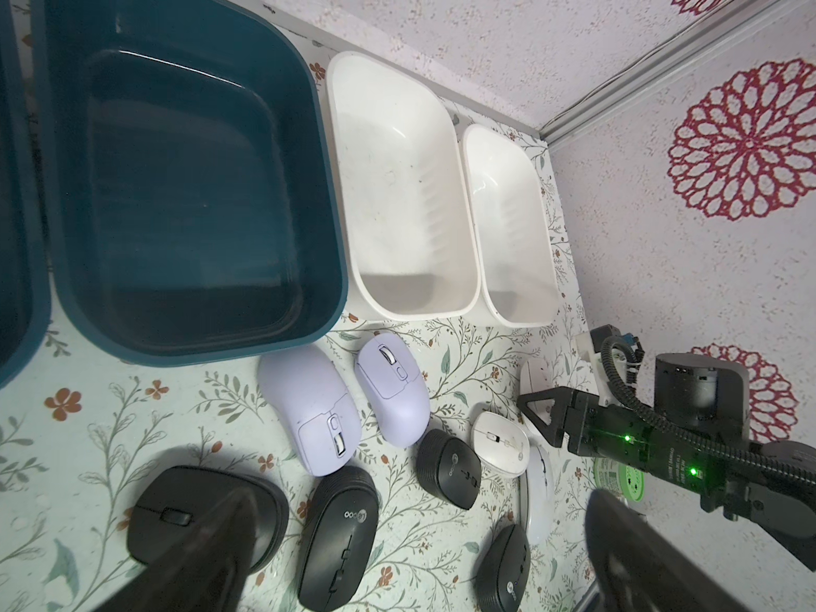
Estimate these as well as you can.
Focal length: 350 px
For a straight-on approach to the black mouse at pixel column 344, row 508, what lateral and vertical repositioning does the gripper need first? Answer in a sentence.
The in-plane displacement between the gripper axis and the black mouse at pixel column 344, row 508 amounts to 66 millimeters to the left and 173 millimeters down.

remaining end effector advance to the black mice at pixel column 448, row 462? Answer in a sentence.
Depth-wise, along the approach, the black mice at pixel column 448, row 462 lies in front of the fingers by 190 millimeters.

What is the current distance between the fingertips and the white mouse at pixel column 500, row 441? Answer in a sentence.
The Euclidean distance from the gripper fingertips to the white mouse at pixel column 500, row 441 is 361 millimeters.

How much more forward travel do the fingers need to be level with the black mouse at pixel column 344, row 508? Answer in a sentence.
In the gripper's forward direction, the gap from the tips to the black mouse at pixel column 344, row 508 measures 121 millimeters.

Looking at this frame, should the TCP go left to align with the black mice at pixel column 448, row 462? True or false?
False

